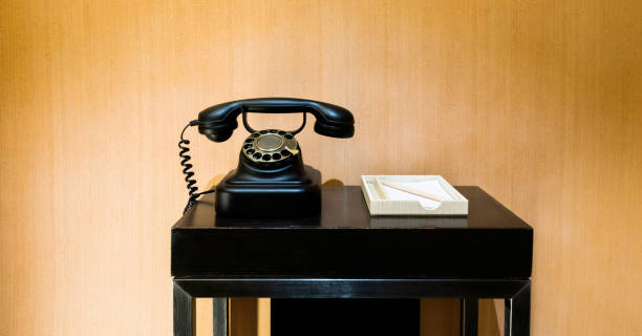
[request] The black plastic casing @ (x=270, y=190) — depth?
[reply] roughly 94.6 centimetres
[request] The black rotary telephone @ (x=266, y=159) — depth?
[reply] roughly 97.0 centimetres
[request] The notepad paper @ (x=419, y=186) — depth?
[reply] roughly 108.3 centimetres
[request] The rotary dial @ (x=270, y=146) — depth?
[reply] roughly 99.8 centimetres
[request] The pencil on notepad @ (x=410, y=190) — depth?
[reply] roughly 104.1 centimetres
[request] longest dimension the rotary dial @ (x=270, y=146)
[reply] roughly 8.2 centimetres
